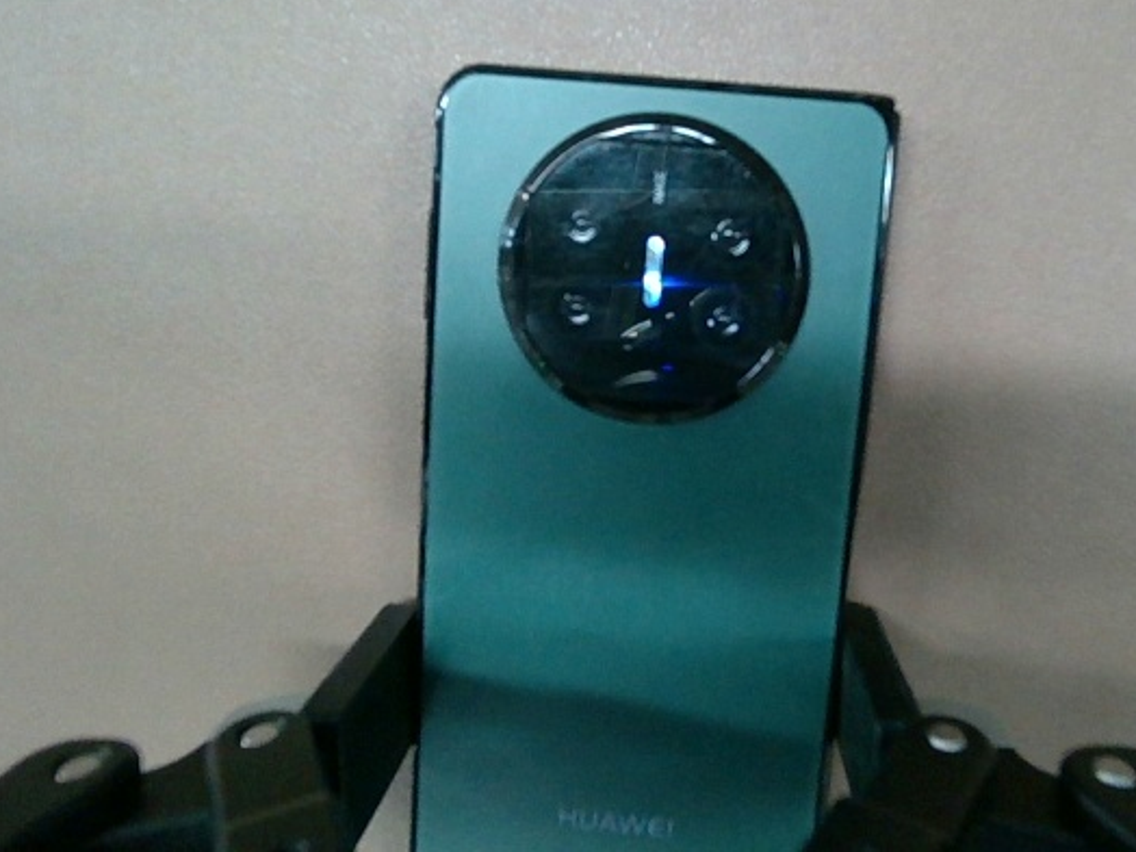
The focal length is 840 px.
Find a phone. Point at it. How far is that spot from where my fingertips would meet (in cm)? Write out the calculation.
Where the fingertips would meet: pixel (635, 640), depth ≈ 16.4 cm
Phone: pixel (657, 250), depth ≈ 12.9 cm
Ahead = object depth − fingertip depth = 12.9 − 16.4 = -3.5 cm
Right of the fingertips ≈ 0.6 cm
Down from the fingertips ≈ -7.3 cm
Distance = √(ahead² + right² + down²) = √((-3.5)² + 0.6² + (-7.3)²) = 8.1 cm
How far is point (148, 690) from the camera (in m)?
0.157
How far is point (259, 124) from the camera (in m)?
0.145
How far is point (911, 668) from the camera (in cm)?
14.9
